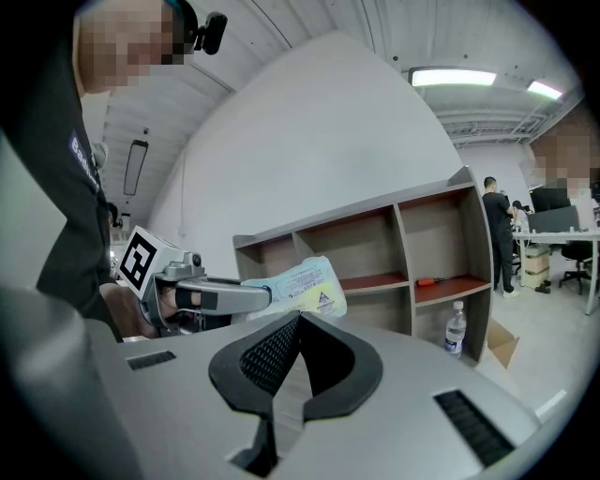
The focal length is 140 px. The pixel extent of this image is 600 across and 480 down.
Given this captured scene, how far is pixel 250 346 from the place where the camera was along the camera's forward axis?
2.16 inches

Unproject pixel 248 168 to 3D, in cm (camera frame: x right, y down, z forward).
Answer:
(-29.7, -41.0, 73.6)

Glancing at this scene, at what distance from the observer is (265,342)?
0.209ft

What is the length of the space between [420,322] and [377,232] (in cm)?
37.3

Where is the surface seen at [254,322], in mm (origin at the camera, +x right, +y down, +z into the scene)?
(-30, 55, 83)

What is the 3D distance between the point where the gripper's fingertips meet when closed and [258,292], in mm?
56

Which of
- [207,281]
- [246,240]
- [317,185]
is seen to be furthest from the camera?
[246,240]

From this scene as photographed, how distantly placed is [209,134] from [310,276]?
62.73 inches

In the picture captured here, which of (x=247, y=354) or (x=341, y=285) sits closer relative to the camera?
(x=247, y=354)

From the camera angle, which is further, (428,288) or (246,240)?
(246,240)

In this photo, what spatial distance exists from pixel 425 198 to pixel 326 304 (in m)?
0.384

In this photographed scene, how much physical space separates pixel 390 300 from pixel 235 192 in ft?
3.064

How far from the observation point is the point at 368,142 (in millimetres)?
456

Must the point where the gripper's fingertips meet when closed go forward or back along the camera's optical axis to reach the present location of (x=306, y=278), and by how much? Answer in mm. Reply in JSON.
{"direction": "forward", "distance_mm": 69}

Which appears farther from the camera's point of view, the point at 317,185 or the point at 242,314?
the point at 317,185

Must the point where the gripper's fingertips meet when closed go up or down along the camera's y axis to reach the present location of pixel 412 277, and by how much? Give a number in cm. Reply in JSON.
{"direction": "down", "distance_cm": 4.3}

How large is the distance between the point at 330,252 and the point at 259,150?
2.212 feet

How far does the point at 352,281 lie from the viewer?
44.7 centimetres

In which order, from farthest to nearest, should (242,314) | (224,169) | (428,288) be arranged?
(224,169)
(428,288)
(242,314)

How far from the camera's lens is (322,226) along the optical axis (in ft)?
1.546

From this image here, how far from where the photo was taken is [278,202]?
0.640 metres

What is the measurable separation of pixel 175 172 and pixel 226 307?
2.240 meters

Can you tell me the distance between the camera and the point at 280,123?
25.25 inches

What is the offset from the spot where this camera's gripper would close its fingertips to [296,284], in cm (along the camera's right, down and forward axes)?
(0.2, 0.2, 6.2)

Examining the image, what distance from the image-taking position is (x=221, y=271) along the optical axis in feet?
2.783

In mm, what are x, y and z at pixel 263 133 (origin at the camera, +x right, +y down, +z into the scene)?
(-212, -614, 693)

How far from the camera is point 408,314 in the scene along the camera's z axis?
1.087 ft
